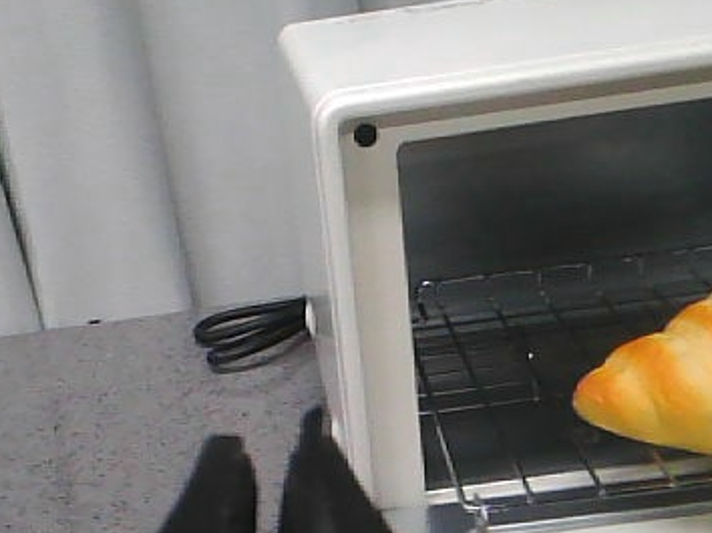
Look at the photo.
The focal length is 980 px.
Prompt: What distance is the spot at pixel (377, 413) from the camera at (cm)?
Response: About 36.6 cm.

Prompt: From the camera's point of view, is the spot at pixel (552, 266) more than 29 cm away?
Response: Yes.

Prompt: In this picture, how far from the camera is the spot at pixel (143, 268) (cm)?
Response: About 68.1 cm.

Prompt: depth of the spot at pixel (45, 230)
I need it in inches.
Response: About 25.8 in.

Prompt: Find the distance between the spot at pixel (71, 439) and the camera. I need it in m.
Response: About 0.544 m.

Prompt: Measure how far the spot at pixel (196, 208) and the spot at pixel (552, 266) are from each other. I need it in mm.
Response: About 265 mm.

